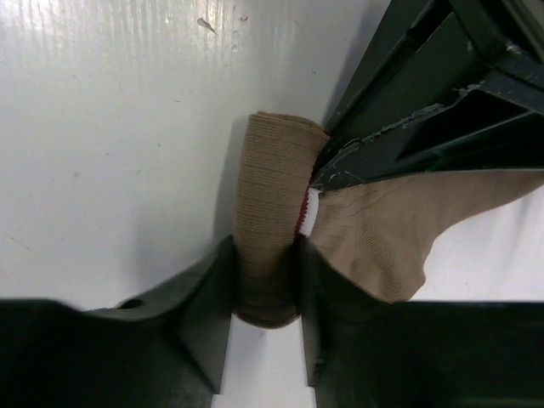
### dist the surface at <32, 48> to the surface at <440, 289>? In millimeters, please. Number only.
243

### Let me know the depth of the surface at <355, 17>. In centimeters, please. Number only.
14.3

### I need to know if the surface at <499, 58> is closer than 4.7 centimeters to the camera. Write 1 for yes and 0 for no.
0

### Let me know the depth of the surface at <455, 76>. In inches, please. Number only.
2.9

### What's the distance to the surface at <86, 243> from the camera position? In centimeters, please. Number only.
13.1

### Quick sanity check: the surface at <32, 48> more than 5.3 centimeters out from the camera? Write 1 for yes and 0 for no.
1

